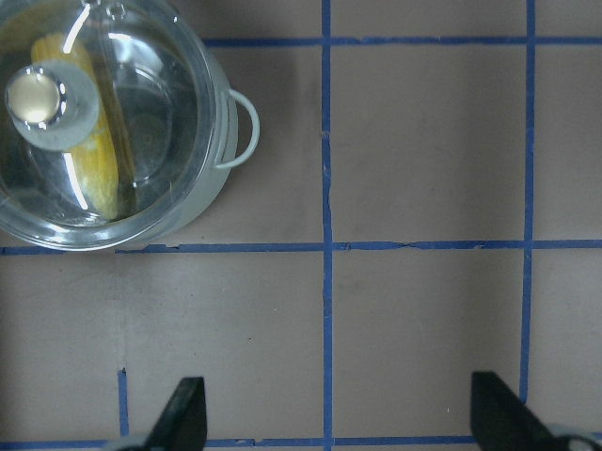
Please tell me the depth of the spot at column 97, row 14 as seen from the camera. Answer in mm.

397 mm

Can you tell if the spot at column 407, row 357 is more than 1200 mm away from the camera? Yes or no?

No

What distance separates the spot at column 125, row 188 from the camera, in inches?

16.3 in

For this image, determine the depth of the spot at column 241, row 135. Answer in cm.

50.2 cm

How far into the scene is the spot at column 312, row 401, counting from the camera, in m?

0.525 m

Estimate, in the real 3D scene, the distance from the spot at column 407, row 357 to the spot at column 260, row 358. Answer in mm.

176 mm

